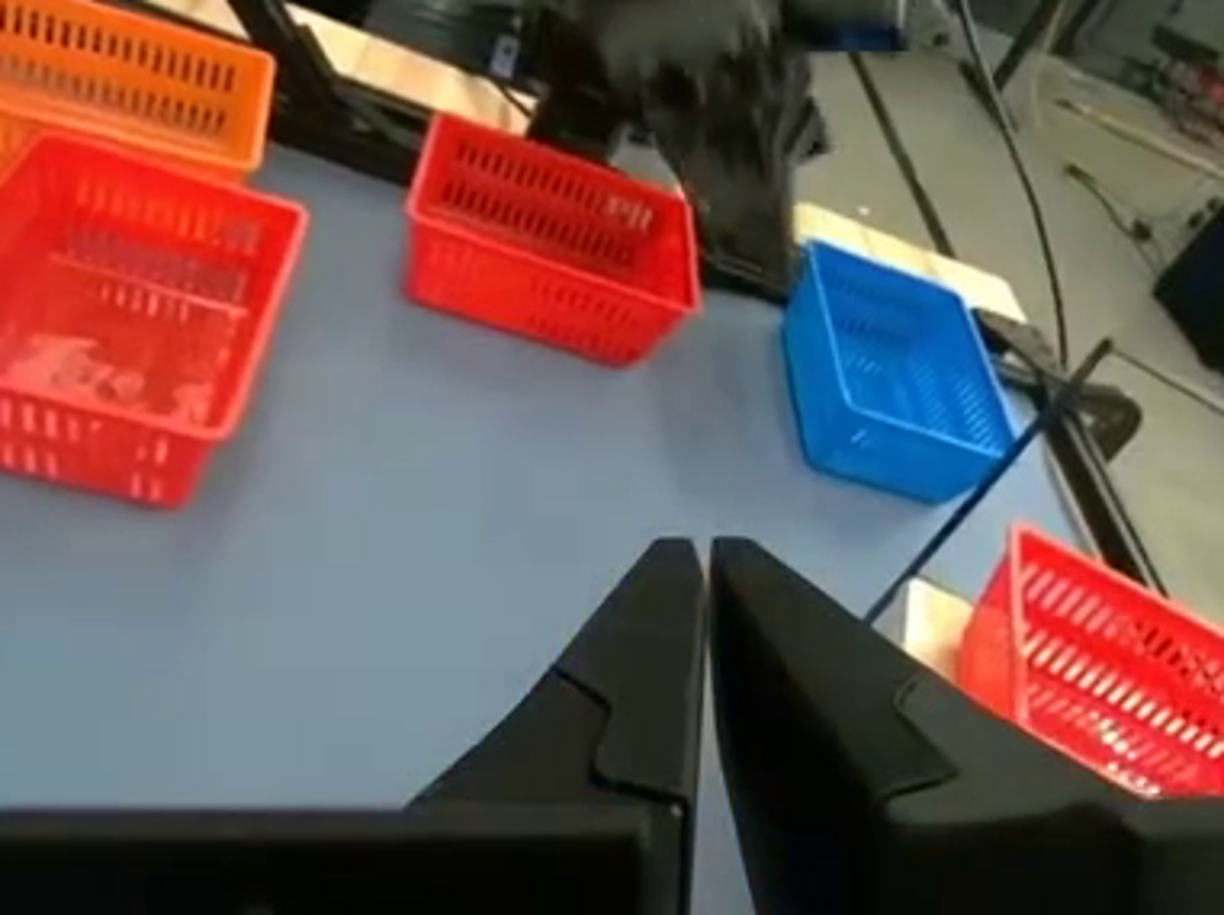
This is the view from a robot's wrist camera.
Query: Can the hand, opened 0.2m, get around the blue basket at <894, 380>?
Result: yes
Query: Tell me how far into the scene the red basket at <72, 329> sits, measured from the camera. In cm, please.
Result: 42.8cm
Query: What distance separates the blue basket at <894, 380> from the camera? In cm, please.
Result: 64.9cm
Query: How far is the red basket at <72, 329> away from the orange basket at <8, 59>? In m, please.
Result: 0.171m
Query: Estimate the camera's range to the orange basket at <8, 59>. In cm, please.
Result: 50.2cm
